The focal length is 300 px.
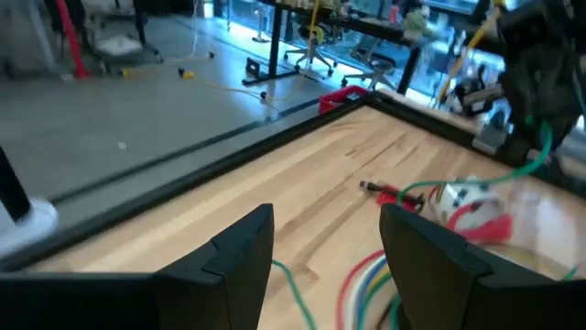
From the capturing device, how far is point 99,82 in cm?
257.1

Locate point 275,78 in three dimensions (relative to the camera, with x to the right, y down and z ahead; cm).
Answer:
(-22.7, -98.4, 325.0)

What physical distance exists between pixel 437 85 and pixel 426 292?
12.394 feet

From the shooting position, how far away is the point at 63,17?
2.399 meters

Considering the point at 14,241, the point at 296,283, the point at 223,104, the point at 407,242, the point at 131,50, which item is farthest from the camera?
the point at 131,50

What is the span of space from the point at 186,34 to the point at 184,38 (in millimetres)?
162

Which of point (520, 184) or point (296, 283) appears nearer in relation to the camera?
point (296, 283)

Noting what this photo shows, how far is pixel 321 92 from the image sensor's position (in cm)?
312.6

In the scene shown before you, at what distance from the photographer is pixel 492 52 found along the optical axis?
0.955 metres

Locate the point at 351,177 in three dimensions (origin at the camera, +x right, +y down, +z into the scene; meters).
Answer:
(0.100, 0.017, 0.539)

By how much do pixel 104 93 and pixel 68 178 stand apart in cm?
114.5

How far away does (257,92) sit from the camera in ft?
9.502

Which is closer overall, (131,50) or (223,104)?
(223,104)

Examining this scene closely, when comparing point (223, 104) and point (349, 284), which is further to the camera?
point (223, 104)

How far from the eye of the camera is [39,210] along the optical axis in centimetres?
129.7

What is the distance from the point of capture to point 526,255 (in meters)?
0.439

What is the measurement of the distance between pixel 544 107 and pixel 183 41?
4.226 metres

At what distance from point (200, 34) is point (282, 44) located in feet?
4.222

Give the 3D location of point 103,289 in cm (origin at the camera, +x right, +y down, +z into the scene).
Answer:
(-2.3, 1.4, 3.5)

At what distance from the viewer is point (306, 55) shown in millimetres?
3602

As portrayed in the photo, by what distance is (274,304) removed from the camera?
0.327 meters

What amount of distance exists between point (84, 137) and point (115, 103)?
0.545m

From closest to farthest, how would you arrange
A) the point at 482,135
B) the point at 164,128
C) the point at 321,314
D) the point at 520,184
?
the point at 321,314 < the point at 520,184 < the point at 482,135 < the point at 164,128
